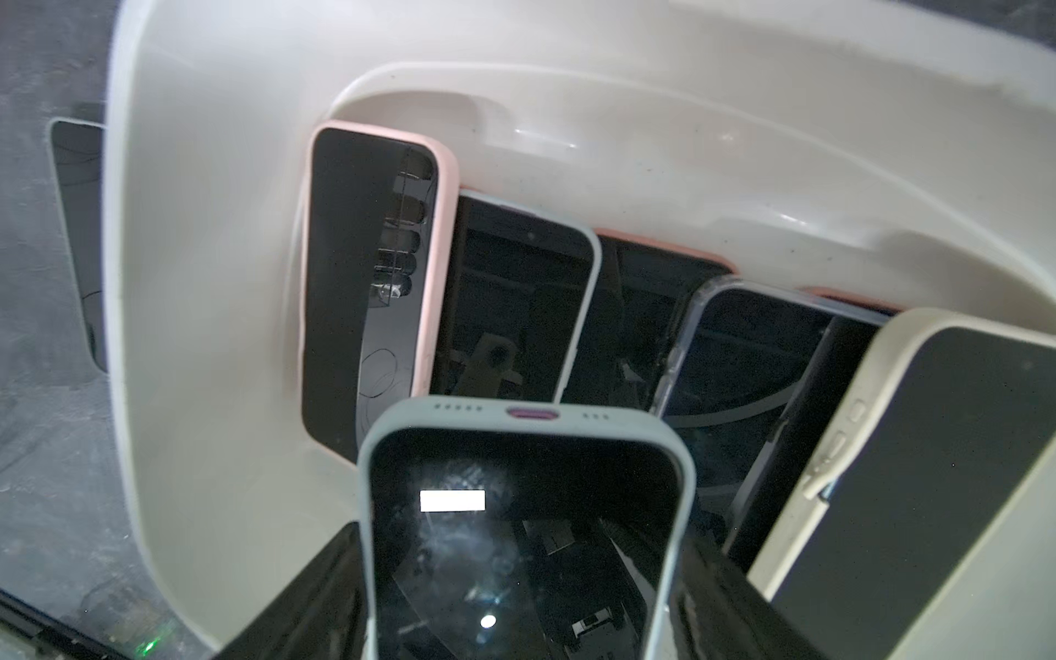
The pink-cased phone located at column 383, row 175: how long? Report lengths in centimeters. About 14.7 cm.
